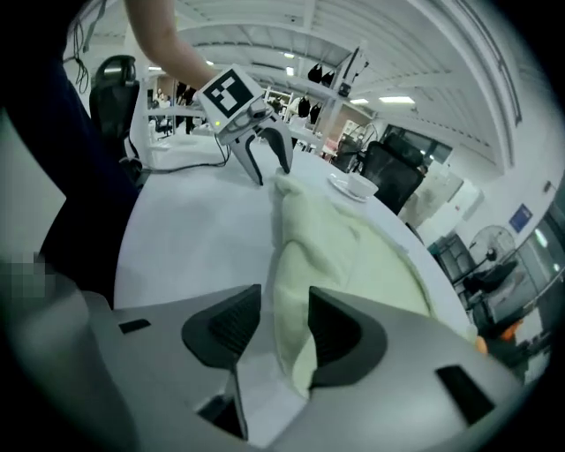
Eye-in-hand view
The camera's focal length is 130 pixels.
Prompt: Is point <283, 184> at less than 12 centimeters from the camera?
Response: No.

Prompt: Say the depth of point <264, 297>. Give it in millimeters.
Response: Depth: 126 millimeters.

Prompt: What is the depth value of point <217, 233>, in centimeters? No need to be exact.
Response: 16 centimeters.

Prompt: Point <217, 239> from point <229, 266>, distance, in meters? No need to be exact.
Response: Approximately 0.04 meters.

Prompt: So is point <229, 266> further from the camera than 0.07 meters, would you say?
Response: Yes.

